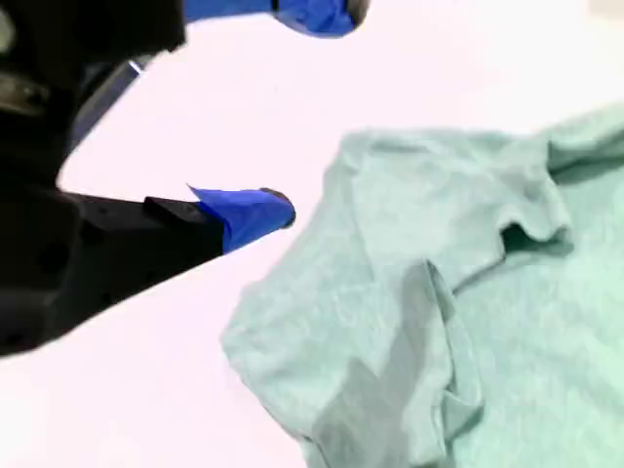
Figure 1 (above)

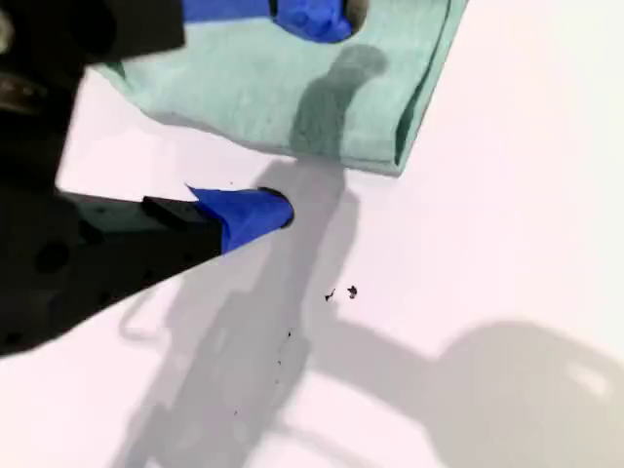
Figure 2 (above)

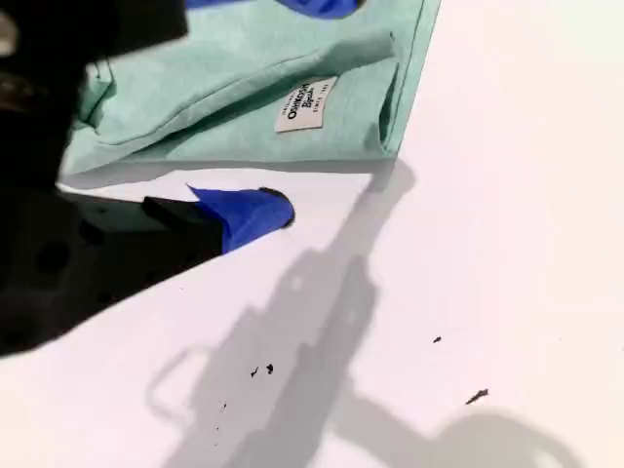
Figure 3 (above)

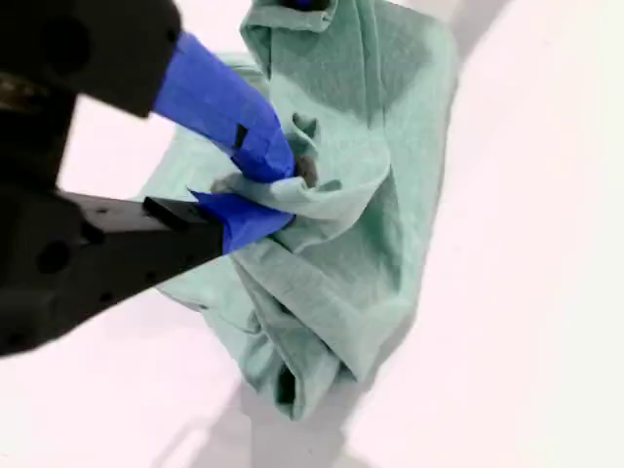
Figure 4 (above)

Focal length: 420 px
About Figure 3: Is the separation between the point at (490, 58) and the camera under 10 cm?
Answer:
no
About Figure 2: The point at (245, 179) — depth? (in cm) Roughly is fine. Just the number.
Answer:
16
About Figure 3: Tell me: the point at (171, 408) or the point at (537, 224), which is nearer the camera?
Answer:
point at (537, 224)
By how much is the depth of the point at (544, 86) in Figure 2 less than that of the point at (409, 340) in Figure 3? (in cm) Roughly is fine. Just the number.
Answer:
3
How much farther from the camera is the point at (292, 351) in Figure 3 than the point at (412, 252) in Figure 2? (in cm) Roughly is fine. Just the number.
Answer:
4
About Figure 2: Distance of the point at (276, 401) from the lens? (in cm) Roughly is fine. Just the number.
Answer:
13
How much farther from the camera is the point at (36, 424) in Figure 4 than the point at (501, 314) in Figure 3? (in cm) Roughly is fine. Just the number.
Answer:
13
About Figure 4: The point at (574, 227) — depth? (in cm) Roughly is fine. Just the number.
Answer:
14
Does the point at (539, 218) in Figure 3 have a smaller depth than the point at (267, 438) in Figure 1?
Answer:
yes
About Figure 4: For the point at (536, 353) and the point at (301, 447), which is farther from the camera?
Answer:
point at (301, 447)
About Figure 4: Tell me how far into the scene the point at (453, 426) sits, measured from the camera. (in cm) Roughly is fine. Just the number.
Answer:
15
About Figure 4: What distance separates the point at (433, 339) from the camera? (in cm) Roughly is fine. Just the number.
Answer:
16
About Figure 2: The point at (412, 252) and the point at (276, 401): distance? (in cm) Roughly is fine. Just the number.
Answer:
7
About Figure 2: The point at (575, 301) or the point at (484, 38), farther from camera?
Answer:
point at (484, 38)
